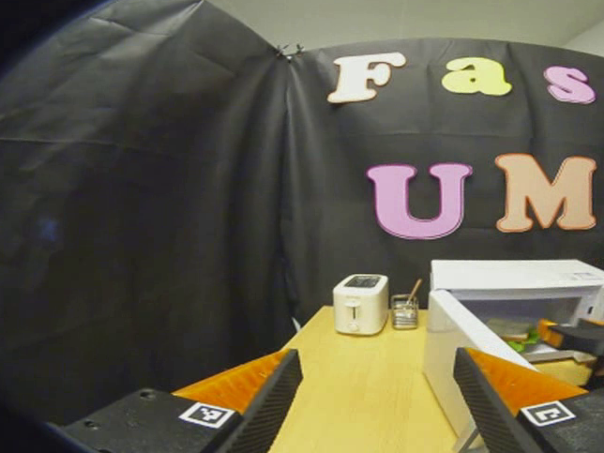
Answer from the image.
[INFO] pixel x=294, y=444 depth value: 33.2 cm.
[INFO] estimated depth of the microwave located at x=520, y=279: 45.6 cm.
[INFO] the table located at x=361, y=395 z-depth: 46.2 cm.
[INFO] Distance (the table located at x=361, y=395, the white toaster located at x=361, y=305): 28.9 cm.
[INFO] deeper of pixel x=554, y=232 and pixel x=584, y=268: Pixel x=554, y=232.
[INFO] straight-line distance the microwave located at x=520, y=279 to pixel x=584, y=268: 23.0 cm.
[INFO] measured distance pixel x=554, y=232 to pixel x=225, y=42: 118.4 cm.
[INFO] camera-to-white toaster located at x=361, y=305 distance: 71.7 cm.
